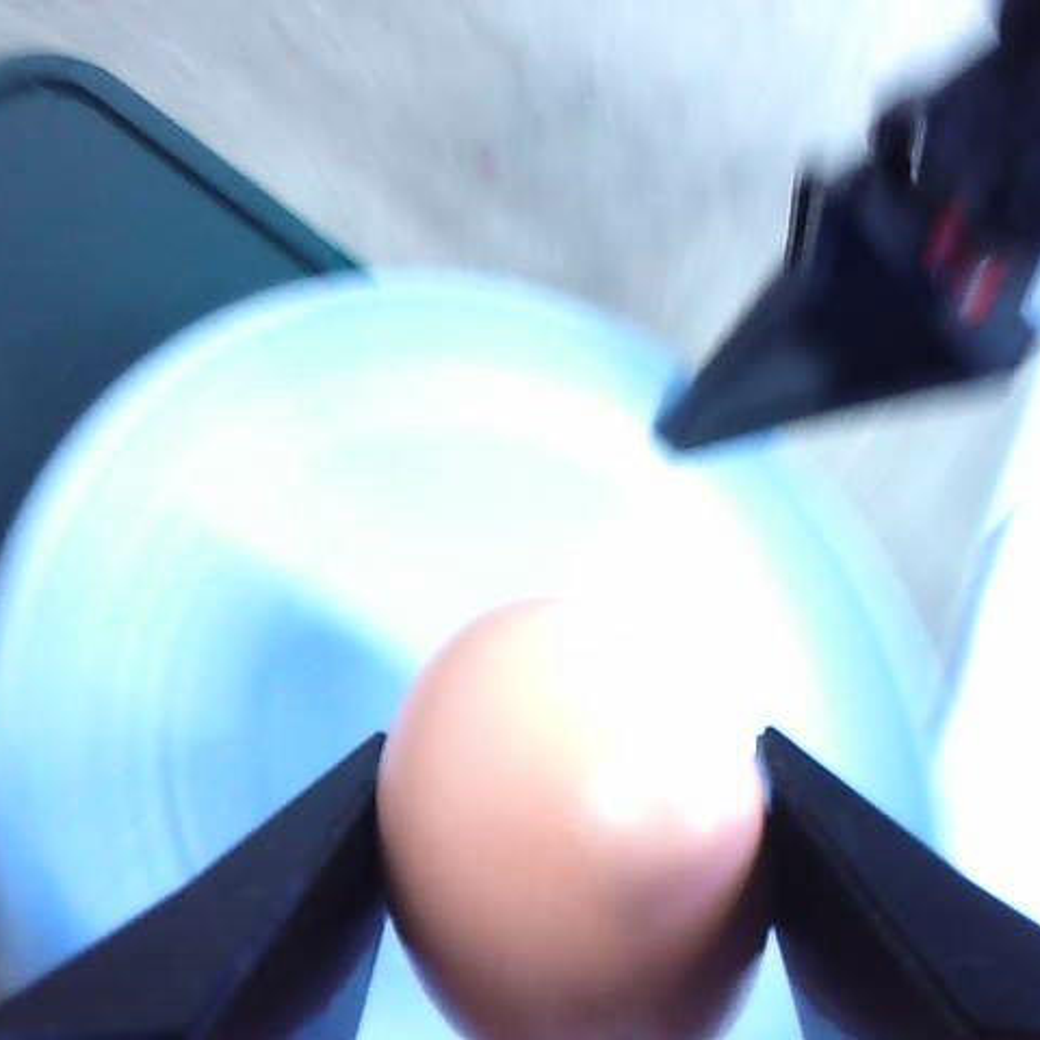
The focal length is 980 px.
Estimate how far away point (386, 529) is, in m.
0.25
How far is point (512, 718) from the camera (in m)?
0.10
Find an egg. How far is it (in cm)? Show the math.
Pixel: (570, 796)
Endpoints: (380, 820), (763, 820)
Span in the image = 763 - 380 = 383 px
True span: about 3.9 cm
Distance = focal length * true span / span in the image = 980 * 3.9 / 383 = 10.0 cm
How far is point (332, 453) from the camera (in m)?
0.25
